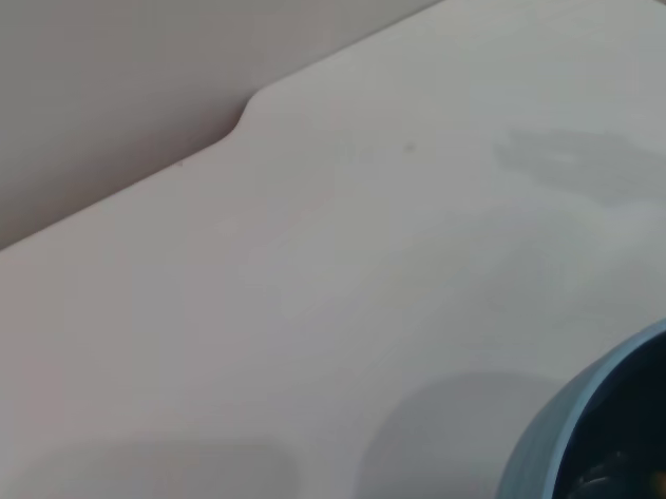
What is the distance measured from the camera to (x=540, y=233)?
0.362 m

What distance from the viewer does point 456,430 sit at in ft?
0.908

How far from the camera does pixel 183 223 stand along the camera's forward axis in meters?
0.331

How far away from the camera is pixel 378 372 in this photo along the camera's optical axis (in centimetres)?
29.0

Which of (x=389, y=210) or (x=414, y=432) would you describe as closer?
(x=414, y=432)

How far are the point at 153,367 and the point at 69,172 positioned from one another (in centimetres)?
12.5

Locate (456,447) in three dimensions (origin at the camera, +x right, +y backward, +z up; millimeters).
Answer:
(52, -272, -83)

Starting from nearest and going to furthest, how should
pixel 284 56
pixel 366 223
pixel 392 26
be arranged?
pixel 366 223 < pixel 284 56 < pixel 392 26

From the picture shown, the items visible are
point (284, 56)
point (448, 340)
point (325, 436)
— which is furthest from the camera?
point (284, 56)

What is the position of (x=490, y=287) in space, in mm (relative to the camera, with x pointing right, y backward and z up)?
(81, -331, -20)

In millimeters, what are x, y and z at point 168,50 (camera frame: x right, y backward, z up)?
(-85, -335, 104)

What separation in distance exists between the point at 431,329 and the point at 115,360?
0.473ft

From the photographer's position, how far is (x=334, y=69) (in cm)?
43.7

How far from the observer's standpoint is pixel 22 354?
0.271 metres

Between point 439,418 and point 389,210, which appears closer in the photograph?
point 439,418

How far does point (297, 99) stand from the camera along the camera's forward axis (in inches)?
16.15

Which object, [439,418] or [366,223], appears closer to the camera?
[439,418]

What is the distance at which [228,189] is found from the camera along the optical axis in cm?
35.1

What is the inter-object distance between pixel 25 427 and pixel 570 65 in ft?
1.398

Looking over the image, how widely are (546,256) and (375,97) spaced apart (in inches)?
6.06

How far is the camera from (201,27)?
34.3 centimetres

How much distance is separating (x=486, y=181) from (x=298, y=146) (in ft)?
0.373

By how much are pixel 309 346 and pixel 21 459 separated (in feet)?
0.403
